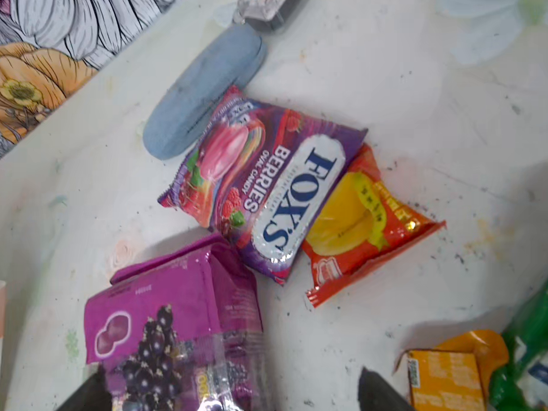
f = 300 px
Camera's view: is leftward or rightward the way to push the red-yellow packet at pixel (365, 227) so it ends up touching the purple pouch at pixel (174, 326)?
leftward
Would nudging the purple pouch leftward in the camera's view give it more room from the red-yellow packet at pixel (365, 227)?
yes
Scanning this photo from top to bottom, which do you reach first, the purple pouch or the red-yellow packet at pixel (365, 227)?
the red-yellow packet
